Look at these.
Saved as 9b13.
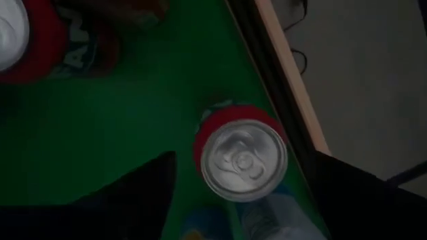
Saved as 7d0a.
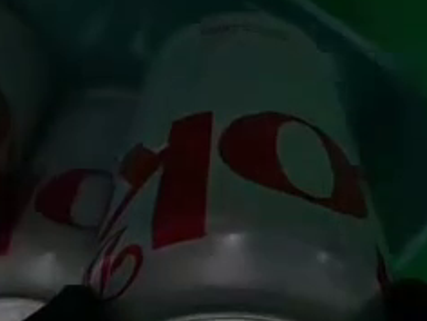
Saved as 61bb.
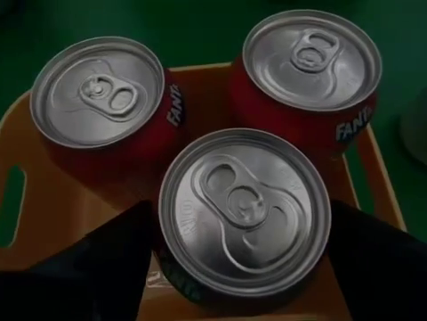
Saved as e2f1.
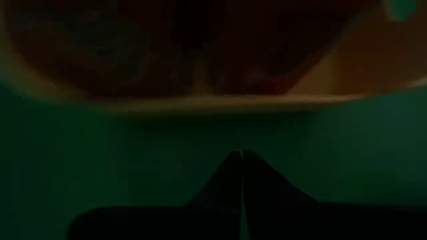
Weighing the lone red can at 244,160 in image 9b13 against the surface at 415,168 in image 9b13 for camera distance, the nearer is the lone red can at 244,160 in image 9b13.
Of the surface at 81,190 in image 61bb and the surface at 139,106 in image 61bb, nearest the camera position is the surface at 139,106 in image 61bb.
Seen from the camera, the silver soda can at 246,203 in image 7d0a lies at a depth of 98 mm.
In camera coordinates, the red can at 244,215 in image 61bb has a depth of 83 mm.
